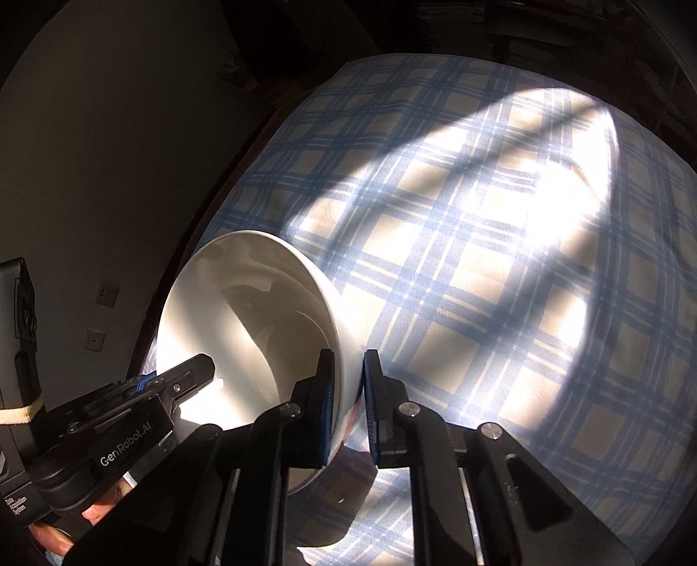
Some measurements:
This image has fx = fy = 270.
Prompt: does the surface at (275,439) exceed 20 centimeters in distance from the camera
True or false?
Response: false

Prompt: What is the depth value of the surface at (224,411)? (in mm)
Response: 151 millimeters, roughly.

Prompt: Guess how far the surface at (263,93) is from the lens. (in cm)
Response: Maybe 69.7 centimeters.

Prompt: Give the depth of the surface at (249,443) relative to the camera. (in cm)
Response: It's 6.2 centimeters away.

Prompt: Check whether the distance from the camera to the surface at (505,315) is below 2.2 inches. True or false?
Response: false

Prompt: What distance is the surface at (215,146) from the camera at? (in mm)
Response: I'd estimate 815 millimeters.

